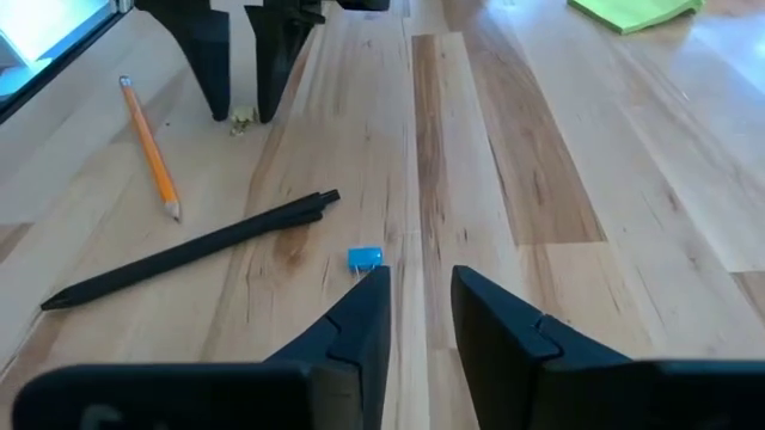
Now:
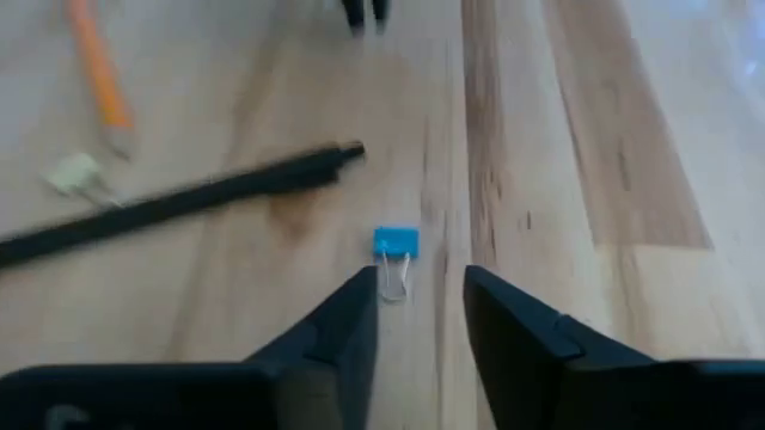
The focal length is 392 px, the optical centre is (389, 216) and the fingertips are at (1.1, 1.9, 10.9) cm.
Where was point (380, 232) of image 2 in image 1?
[353, 252]
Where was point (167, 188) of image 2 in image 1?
[205, 236]
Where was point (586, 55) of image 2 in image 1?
[508, 114]
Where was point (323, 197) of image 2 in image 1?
[312, 231]
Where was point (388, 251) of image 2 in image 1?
[359, 265]
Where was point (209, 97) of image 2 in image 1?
[232, 172]
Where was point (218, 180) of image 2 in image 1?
[239, 225]
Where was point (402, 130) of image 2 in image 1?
[369, 181]
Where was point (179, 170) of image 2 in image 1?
[213, 223]
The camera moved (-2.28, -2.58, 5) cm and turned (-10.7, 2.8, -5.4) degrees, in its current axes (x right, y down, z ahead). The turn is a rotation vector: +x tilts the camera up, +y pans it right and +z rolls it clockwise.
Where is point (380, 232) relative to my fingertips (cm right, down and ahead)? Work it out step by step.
In image 1: (353, 252)
Lens distortion: small
Corrected for the turn = (353, 252) rotated by (10.7, -2.8, 5.4) degrees = (334, 174)
Shift in y = 174 − 232 = -58 px
Pixels from centre = 174 − 216 = -42 px
Depth = (focal length × move down − pixels from centre × move ahead) ÷ shift = (392 × (-2.58) − (-42) × 5) ÷ (-58) = (-1011.36 − (-210)) ÷ (-58) = -801.36 ÷ (-58) = 13.8 cm
Right of the camera = (x − centre x) × depth ÷ focal length = (380 − 389) × 13.8 ÷ 392 = -0.3 cm
Down from the camera = (y − centre y) × depth ÷ focal length = (232 − 216) × 13.8 ÷ 392 = 0.6 cm
Offset = (right, down, depth) − fingertips = (-0.3, 0.6, 13.8) − (1.1, 1.9, 10.9) = (-1.4, -1.3, 2.9) cm
Between the fingers? no
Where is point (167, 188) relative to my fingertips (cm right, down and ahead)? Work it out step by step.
In image 1: (205, 236)
Lens distortion: small
Corrected for the turn = (205, 236) rotated by (10.7, -2.8, 5.4) degrees = (181, 143)
Shift in y = 143 − 188 = -45 px
Pixels from centre = 143 − 216 = -73 px
Depth = (focal length × move down − pixels from centre × move ahead) ÷ shift = (392 × (-2.58) − (-73) × 5) ÷ (-45) = (-1011.36 − (-365)) ÷ (-45) = -646.36 ÷ (-45) = 14.4 cm
Right of the camera = (x − centre x) × depth ÷ focal length = (167 − 389) × 14.4 ÷ 392 = -8.2 cm
Down from the camera = (y − centre y) × depth ÷ focal length = (188 − 216) × 14.4 ÷ 392 = -1.0 cm
Offset = (right, down, depth) − fingertips = (-8.2, -1.0, 14.4) − (1.1, 1.9, 10.9) = (-9.3, -2.9, 3.5) cm
Between the fingers? no
